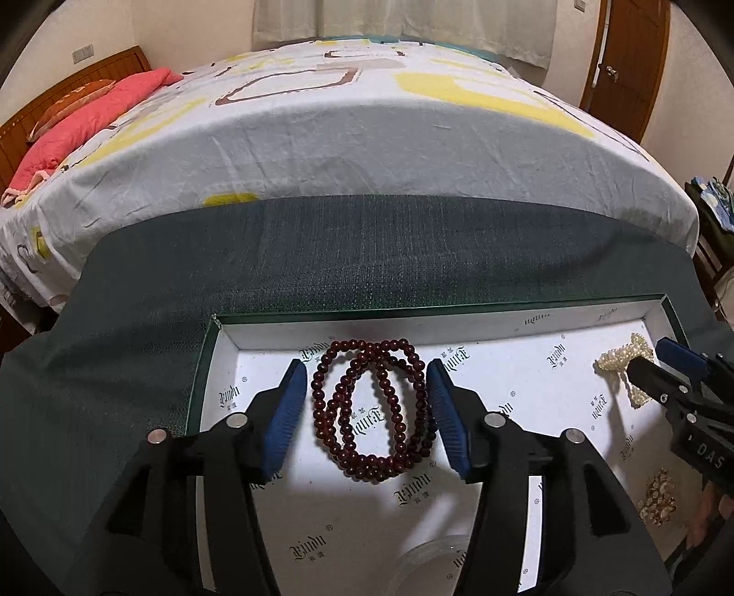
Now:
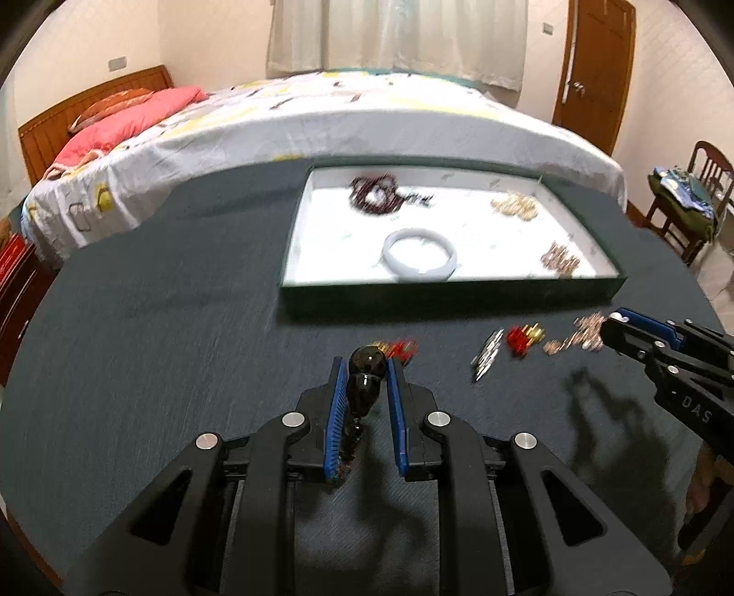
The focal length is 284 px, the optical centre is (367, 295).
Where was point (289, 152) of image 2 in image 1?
[229, 189]
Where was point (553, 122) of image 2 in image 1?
[583, 108]
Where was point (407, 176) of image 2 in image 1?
[449, 330]
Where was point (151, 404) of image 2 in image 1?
out of view
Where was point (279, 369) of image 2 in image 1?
out of view
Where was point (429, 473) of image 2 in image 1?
on the gripper
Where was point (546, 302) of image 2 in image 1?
out of view
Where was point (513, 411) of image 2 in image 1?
out of view
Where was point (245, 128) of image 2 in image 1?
[163, 150]
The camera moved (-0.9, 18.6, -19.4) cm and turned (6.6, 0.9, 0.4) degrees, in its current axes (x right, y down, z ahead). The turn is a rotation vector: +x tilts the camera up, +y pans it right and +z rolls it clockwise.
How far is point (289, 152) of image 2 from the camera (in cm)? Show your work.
Match in image 1: (229, 189)
Lens distortion: too large to triangulate
Depth by eye ≈ 47.3 cm
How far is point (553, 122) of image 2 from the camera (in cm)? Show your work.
Match in image 1: (583, 108)
Lens distortion: too large to triangulate
Depth by eye ≈ 152.0 cm
